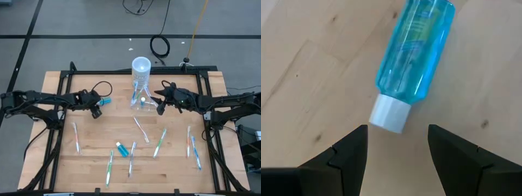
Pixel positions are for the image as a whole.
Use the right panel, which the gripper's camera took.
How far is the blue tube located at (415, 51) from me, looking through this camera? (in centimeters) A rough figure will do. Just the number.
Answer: 11
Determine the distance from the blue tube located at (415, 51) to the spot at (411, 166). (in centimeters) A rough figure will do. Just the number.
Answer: 7
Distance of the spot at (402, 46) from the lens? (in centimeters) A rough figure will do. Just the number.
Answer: 11
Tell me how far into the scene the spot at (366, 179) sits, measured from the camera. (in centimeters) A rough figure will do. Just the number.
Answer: 12
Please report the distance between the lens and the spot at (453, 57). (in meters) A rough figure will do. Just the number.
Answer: 0.12
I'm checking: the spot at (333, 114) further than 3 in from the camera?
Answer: yes
